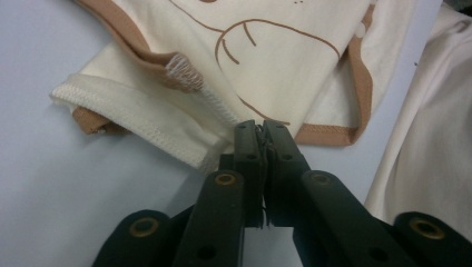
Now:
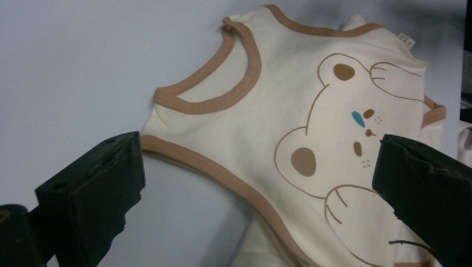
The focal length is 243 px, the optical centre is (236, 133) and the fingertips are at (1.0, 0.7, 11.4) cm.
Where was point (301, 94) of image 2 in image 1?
out of view
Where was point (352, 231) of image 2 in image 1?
[252, 76]
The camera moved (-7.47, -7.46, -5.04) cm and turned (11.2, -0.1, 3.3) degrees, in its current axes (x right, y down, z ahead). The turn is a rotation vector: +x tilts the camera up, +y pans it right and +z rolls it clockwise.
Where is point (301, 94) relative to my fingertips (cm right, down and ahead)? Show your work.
In image 1: out of view, so can't triangulate
Depth by eye ≈ 22.7 cm
Right of the camera = (x − centre x) × depth ÷ focal length = (301 − 236) × 22.7 ÷ 243 = 6.1 cm
Down from the camera = (y − centre y) × depth ÷ focal length = (94 − 133) × 22.7 ÷ 243 = -3.6 cm
Offset = (right, down, depth) − fingertips = (6.1, -3.6, 22.7) − (1.0, 0.7, 11.4) = (5.1, -4.3, 11.3) cm
Between the fingers? no
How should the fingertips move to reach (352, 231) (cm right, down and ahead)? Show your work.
In image 1: (252, 76)
Lens distortion: small
Without the rotation = (252, 76) rotated by (-11.2, 0.1, -3.3) degrees = (250, 124)
Disparity in y = 124 − 231 = -107 px
Pixels from centre = 124 − 133 = -9 px
Depth = (focal length × move down − pixels from centre × move ahead) ÷ disparity = (243 × (-7.46) − (-9) × (-5.04)) ÷ (-107) = (-1812.78 − 45.36) ÷ (-107) = -1858.14 ÷ (-107) = 17.4 cm
Right of the camera = (x − centre x) × depth ÷ focal length = (352 − 236) × 17.4 ÷ 243 = 8.3 cm
Down from the camera = (y − centre y) × depth ÷ focal length = (231 − 133) × 17.4 ÷ 243 = 7.0 cm
Offset = (right, down, depth) − fingertips = (8.3, 7.0, 17.4) − (1.0, 0.7, 11.4) = (7.3, 6.3, 6.0) cm
Between the fingers? no
